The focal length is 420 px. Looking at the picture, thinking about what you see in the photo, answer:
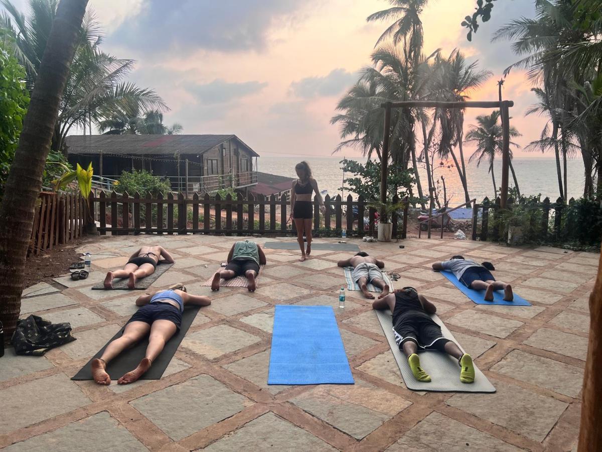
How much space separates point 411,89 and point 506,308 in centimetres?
2701

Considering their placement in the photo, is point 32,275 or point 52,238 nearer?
point 32,275

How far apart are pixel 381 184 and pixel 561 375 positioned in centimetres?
708

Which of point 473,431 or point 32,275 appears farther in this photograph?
point 32,275

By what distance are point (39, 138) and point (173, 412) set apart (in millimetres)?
2555

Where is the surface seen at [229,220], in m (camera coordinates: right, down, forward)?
(-1.79, -0.13, 10.41)

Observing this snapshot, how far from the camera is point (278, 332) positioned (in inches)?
164

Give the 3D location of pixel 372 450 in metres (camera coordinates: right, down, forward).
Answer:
(0.41, 1.29, 2.41)

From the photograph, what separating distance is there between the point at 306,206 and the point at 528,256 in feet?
15.0

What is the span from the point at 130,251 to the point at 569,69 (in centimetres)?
1380

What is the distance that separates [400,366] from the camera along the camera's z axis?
3471 millimetres

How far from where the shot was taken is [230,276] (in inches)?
233

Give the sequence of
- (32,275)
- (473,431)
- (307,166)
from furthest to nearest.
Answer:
(307,166)
(32,275)
(473,431)

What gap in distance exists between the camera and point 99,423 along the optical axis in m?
2.59

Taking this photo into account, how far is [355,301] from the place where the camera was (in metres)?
5.29

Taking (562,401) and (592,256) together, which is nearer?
(562,401)

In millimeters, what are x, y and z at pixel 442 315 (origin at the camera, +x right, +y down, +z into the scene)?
(1637, 1028, 4840)

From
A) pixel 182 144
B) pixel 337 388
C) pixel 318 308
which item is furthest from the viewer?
pixel 182 144

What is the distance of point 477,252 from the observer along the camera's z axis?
8.58 m

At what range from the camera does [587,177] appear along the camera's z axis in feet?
72.4

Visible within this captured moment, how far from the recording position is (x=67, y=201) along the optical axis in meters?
8.49

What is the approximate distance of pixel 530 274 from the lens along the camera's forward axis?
22.5ft

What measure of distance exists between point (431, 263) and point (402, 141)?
23934mm
